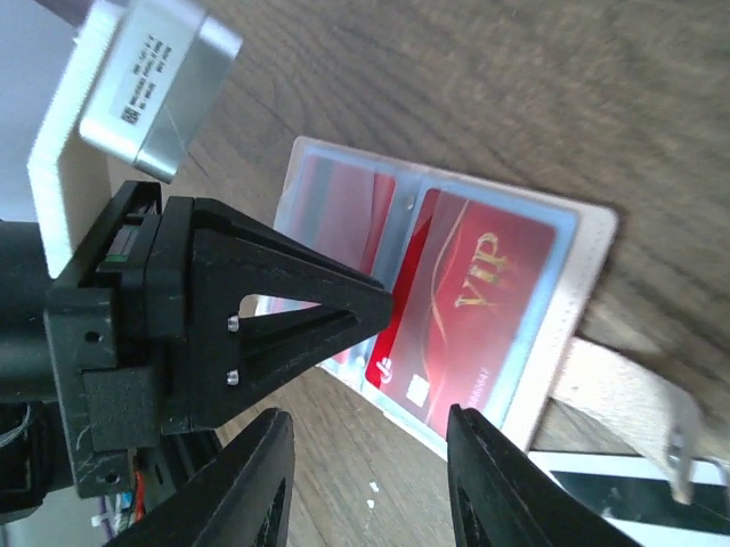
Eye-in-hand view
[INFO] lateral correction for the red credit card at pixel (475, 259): right
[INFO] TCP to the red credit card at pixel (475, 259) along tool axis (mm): 79
